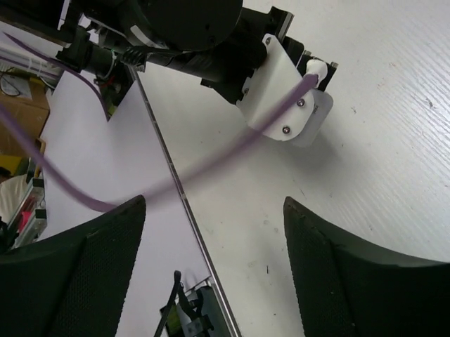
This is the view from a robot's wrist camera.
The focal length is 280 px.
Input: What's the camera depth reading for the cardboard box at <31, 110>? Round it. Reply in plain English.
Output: Depth: 85 centimetres.
